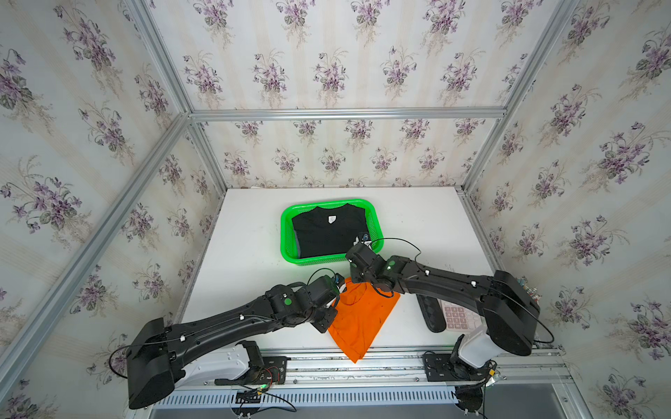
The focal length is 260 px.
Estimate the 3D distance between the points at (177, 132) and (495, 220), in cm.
126.5
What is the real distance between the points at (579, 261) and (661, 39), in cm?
54.0
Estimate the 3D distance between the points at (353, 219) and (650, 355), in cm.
84.1
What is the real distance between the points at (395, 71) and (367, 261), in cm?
66.9
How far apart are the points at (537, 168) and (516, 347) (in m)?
0.667
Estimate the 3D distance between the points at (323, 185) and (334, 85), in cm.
47.9
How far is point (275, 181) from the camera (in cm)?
124.7
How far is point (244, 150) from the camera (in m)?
1.122
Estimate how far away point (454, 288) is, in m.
0.497
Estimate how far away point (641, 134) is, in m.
0.585
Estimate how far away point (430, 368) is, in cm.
74.6
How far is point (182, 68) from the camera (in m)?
0.857
